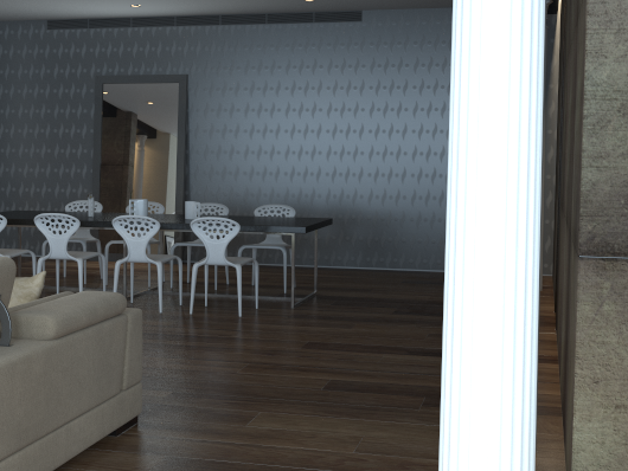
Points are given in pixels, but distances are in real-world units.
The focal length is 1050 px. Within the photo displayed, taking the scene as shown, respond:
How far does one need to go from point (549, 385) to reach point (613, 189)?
8.78 ft

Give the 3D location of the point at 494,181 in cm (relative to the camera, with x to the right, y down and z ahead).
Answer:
(32, -10, 191)

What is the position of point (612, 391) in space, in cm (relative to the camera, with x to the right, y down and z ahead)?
(111, 58, 400)

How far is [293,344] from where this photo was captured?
7509mm

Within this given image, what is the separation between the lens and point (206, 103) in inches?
498

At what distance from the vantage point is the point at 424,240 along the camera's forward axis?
12.2 m

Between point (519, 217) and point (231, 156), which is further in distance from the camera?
point (231, 156)

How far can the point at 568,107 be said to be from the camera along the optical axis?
21.2ft

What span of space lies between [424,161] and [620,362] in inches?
326

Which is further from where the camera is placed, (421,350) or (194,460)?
(421,350)

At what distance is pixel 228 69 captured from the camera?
41.2 feet

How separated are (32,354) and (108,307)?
758 millimetres

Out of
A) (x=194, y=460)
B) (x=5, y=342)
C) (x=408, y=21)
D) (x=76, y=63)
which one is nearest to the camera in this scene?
(x=5, y=342)

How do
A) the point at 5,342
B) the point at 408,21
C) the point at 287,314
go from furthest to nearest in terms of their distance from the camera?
the point at 408,21
the point at 287,314
the point at 5,342

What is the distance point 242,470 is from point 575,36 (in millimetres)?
2682

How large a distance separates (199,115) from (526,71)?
1097cm

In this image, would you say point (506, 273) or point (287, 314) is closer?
point (506, 273)

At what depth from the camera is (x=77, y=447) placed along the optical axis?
454cm

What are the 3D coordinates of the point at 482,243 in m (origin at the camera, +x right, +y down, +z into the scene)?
(0.30, 0.01, 1.93)

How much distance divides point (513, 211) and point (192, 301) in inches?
277

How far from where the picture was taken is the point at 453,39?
6.45 feet

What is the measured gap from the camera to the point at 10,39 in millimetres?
13117

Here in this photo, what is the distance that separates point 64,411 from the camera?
4.40 metres
